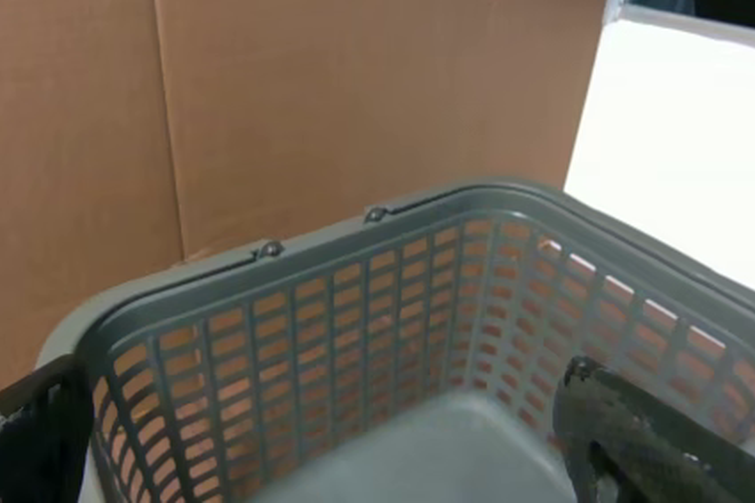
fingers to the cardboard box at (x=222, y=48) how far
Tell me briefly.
About 41.7 centimeters straight-line.

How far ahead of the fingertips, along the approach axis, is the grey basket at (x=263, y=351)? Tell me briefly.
That'd be 27.4 centimeters.

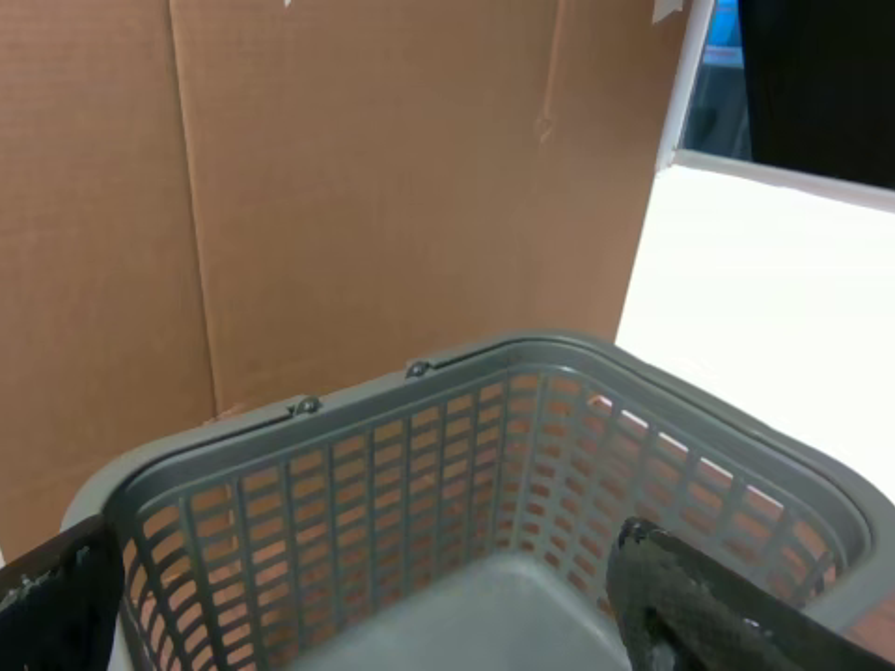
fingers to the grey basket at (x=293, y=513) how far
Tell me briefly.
About 35.3 centimeters straight-line.

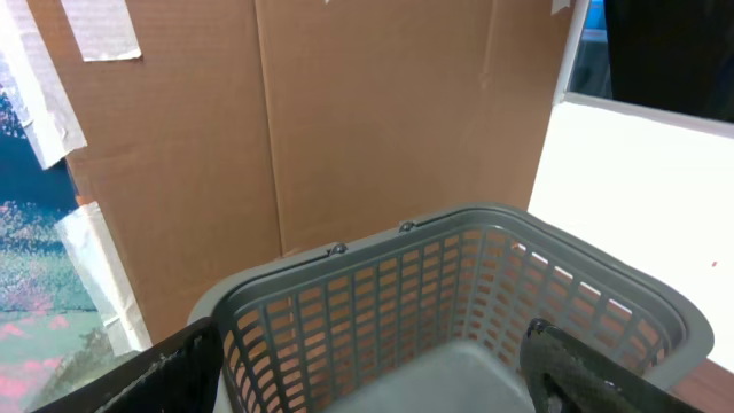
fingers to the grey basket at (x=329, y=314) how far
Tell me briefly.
About 35.0 centimeters straight-line.

